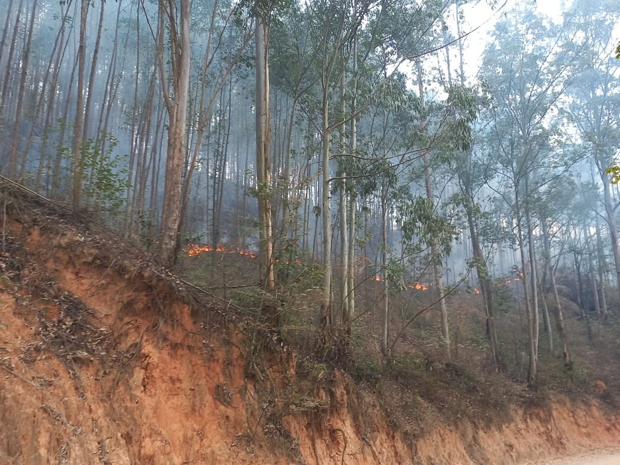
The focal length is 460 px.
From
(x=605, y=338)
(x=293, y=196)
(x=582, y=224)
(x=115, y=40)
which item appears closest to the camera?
(x=293, y=196)

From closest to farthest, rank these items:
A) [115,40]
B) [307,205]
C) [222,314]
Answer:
[222,314]
[307,205]
[115,40]

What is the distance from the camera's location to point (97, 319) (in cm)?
681

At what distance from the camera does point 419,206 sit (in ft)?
39.3

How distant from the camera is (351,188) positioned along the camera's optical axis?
1177 cm

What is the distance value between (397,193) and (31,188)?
9423 mm

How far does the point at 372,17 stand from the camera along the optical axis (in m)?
12.6

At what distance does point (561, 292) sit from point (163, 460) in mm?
29791

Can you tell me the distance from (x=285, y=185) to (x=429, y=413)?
277 inches

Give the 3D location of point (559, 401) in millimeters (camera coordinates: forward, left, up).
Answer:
(15996, -8759, -5945)

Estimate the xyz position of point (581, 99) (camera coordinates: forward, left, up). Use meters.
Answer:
(24.32, -14.49, 7.09)

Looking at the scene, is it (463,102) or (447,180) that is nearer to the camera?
(463,102)

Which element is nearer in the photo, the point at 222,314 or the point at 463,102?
the point at 222,314

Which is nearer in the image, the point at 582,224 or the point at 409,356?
the point at 409,356

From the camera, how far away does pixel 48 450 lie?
196 inches

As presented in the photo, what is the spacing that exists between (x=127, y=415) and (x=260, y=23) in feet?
27.6

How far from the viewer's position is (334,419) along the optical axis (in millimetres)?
9397

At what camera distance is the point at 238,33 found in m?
16.9

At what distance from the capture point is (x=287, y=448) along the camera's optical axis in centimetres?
819

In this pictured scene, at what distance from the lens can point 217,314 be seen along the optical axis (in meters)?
8.20

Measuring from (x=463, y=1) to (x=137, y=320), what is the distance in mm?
12051

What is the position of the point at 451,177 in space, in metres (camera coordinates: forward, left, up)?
(19.15, -5.94, 2.31)

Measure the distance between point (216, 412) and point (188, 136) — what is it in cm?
994
